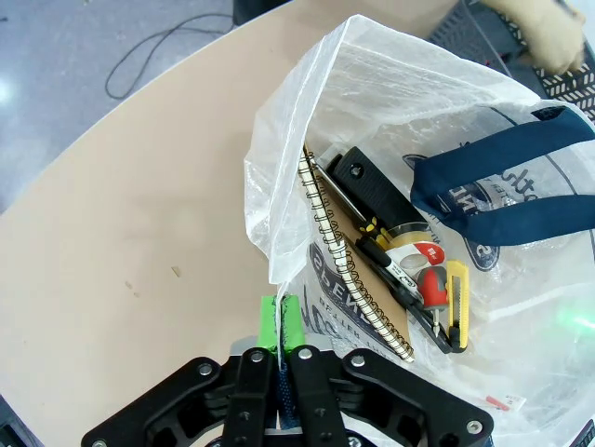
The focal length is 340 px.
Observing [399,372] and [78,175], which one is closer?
[399,372]

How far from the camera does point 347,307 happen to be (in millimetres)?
209

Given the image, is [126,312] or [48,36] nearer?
[126,312]

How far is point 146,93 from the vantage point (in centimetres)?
31.9

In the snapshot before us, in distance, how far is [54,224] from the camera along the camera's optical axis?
31.3cm

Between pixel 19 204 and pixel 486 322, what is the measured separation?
52.7cm

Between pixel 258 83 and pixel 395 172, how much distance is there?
175 mm

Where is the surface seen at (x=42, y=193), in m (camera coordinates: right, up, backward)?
(-0.293, 0.040, -0.307)

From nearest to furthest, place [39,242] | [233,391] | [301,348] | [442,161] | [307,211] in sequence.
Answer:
[233,391] < [301,348] < [307,211] < [442,161] < [39,242]

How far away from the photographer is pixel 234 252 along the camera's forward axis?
1.135 ft

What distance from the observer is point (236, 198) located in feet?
1.125

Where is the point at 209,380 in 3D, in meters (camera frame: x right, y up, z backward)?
(-0.027, -0.047, -0.094)

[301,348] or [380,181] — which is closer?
[301,348]

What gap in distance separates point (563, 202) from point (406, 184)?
13.6 cm

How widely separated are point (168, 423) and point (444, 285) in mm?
260

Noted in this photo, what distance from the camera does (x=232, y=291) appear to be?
34.9 cm

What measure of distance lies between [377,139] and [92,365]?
0.394m

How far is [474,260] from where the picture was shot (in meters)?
0.271

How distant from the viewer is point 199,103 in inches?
12.95

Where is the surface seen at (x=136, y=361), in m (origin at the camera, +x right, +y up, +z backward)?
(-0.186, -0.154, -0.337)

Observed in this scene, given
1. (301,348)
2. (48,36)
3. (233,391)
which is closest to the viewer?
(233,391)

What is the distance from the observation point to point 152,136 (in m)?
0.324

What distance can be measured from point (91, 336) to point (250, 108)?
316 mm
